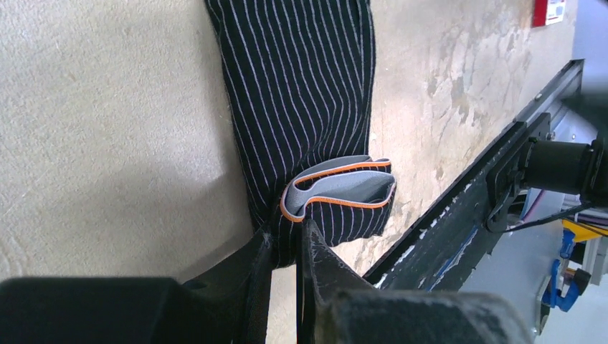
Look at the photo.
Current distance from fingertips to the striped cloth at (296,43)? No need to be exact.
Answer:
3 in
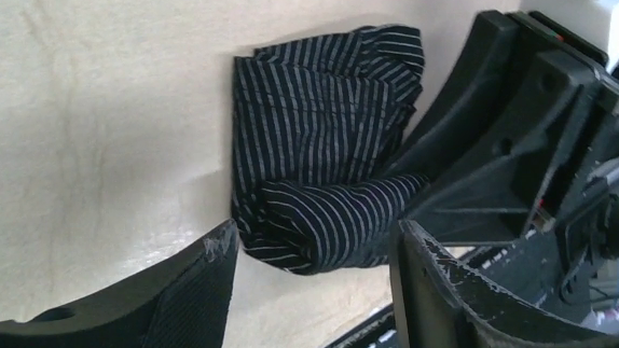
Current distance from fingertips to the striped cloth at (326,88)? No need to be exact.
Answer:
4 in
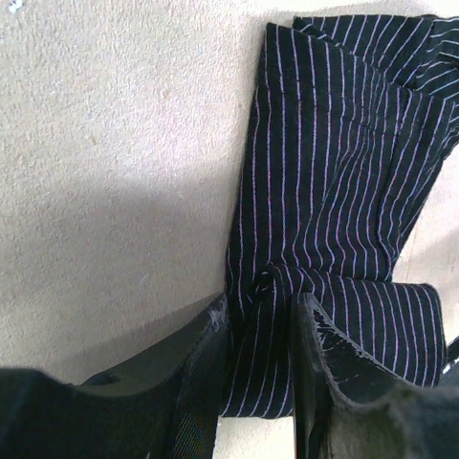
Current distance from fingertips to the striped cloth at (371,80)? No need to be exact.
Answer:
4 in
